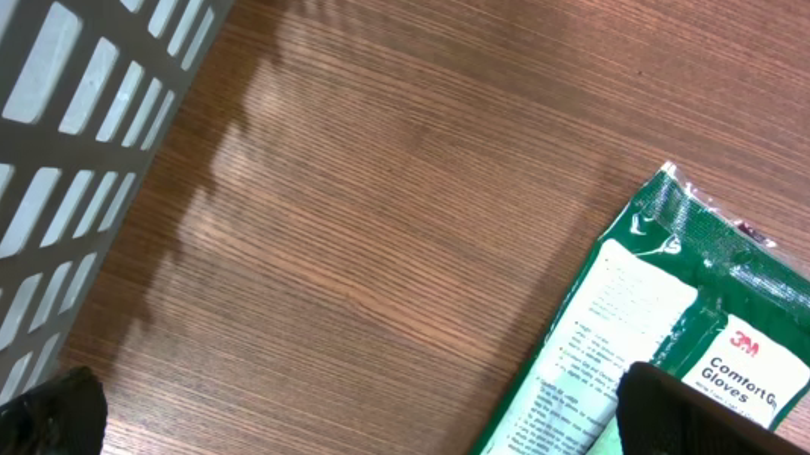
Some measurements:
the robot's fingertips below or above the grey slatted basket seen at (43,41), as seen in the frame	below
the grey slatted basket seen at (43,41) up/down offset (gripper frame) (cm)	5.9 up
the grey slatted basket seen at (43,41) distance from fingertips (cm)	10.8
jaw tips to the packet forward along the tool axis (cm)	13.2
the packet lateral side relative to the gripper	right
